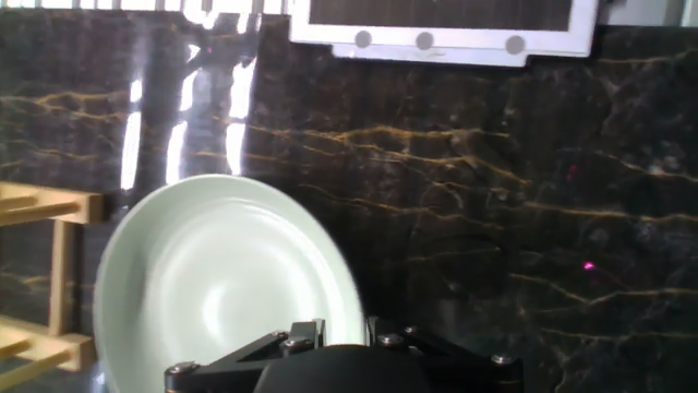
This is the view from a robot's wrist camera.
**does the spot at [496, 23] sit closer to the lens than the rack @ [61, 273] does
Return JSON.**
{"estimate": true}

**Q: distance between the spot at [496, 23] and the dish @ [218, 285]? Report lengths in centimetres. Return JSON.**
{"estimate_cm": 24.2}

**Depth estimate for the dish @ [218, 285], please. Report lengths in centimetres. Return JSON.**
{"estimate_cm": 34.1}

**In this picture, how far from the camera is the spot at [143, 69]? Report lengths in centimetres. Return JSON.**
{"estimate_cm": 35.6}

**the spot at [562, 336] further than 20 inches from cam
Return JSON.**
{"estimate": false}

